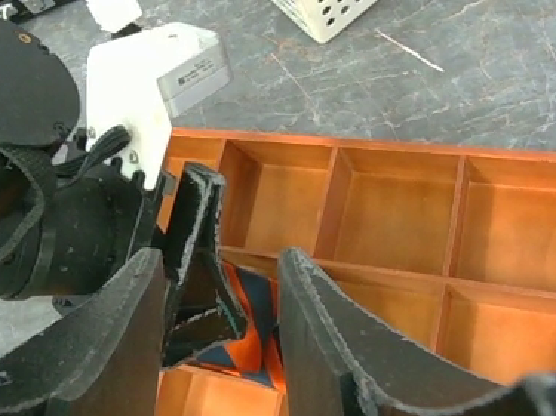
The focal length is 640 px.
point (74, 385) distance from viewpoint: 7.1 centimeters
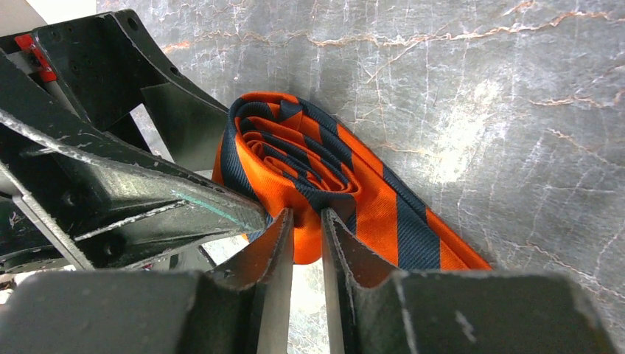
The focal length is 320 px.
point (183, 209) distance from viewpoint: 14.0 centimeters
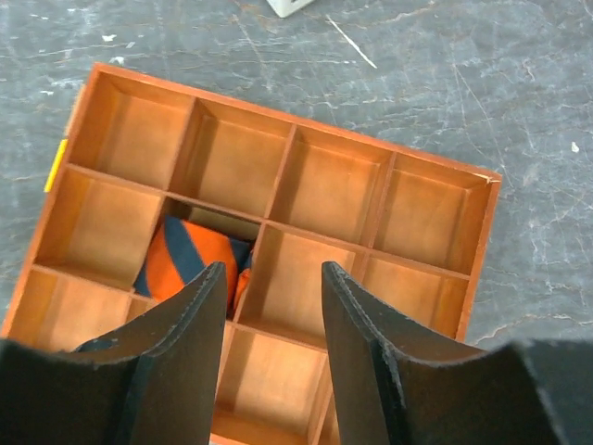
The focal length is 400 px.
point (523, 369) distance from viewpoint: 3.3 centimeters
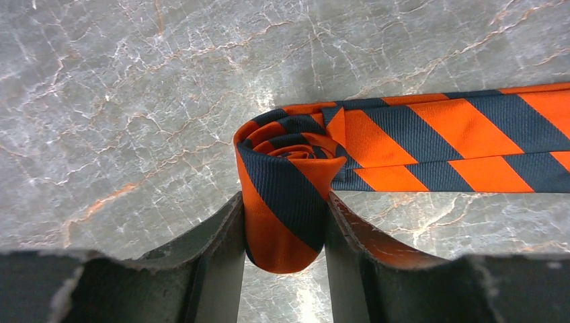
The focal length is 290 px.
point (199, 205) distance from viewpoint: 20.8 centimeters
